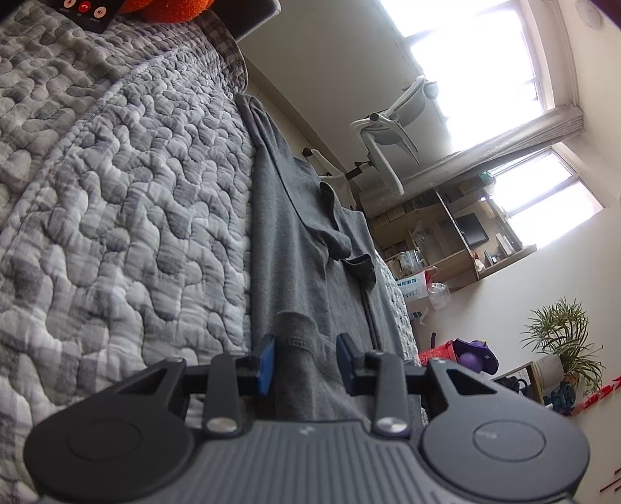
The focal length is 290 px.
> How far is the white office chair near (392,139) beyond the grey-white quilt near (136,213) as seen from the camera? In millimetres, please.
About 1640 mm
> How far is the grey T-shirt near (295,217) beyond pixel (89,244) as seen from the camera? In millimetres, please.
About 165 mm
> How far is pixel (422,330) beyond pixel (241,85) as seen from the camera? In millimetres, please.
About 1517 mm
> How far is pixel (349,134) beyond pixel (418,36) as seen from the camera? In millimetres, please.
About 655 mm
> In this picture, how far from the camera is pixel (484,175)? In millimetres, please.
About 2225 mm
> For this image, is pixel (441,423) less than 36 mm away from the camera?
No
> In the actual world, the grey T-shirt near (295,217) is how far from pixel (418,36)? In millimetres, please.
About 2155 mm
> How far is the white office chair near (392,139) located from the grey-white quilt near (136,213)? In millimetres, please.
About 1980 mm
